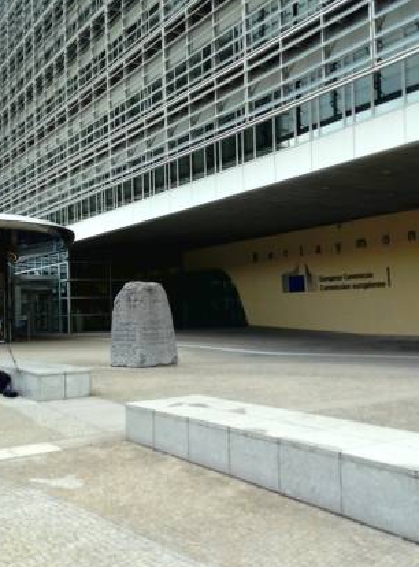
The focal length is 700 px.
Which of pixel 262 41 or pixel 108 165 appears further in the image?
pixel 108 165

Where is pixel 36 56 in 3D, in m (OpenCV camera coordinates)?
(-12.17, -15.97, 49.92)

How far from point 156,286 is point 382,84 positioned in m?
8.33

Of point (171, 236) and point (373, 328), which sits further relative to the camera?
point (171, 236)

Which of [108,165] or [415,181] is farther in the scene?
[108,165]

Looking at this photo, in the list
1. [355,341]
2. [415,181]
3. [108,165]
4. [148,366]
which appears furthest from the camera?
[108,165]

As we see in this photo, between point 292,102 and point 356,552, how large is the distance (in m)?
19.4

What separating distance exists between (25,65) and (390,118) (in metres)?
40.8

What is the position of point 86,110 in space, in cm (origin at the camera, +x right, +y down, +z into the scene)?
(-704, -998, 4069)

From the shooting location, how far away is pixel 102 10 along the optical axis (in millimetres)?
38189

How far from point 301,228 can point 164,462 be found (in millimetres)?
26891

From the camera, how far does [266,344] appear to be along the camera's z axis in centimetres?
2681

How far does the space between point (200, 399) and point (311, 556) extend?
4463 millimetres

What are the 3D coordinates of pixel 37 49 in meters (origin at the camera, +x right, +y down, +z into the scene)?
(-12.01, -16.37, 49.66)

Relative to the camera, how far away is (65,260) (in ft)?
152

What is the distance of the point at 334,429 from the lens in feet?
21.3

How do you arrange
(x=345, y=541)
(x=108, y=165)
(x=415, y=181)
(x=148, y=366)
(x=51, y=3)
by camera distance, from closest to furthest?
(x=345, y=541) → (x=148, y=366) → (x=415, y=181) → (x=108, y=165) → (x=51, y=3)

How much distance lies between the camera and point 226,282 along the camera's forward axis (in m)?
42.9

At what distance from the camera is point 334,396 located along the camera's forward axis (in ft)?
38.4

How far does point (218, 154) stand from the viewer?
86.6 ft

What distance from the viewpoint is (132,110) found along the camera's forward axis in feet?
114

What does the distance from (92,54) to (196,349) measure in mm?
22467

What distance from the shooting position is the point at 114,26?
37.1m
